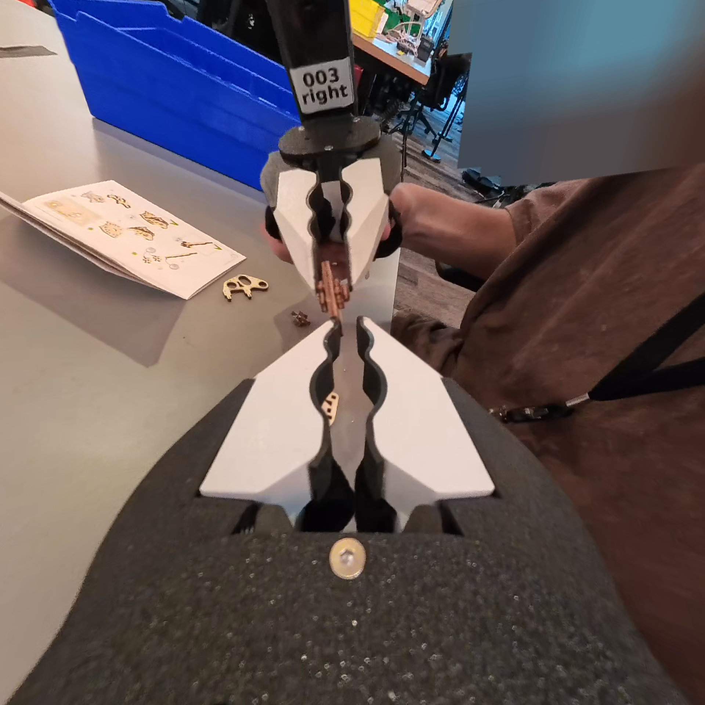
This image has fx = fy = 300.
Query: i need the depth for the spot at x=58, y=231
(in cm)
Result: around 18.6 cm
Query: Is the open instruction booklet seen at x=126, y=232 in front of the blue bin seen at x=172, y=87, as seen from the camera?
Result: yes
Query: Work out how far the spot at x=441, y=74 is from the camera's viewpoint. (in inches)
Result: around 116.8 in
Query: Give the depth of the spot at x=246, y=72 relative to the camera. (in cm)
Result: around 46.6 cm
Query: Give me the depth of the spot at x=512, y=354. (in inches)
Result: around 10.9 in
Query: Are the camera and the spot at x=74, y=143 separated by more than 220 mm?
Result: yes
